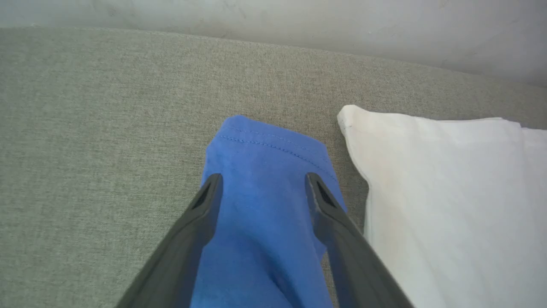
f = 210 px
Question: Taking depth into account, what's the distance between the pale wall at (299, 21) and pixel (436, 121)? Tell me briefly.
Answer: approx 193 mm

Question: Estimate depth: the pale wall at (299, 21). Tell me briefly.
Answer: 264 mm or so.

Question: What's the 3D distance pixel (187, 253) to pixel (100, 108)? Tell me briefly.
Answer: Best guess: 158 mm.

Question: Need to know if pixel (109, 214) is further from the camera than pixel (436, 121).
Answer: no

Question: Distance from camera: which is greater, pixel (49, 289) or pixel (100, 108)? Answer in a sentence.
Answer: Pixel (100, 108) is the more distant one.

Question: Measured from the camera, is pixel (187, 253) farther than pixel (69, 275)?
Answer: no

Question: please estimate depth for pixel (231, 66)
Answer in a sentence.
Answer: I'd say 181 mm.

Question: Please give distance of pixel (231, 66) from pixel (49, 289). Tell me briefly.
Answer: 201 mm or so.

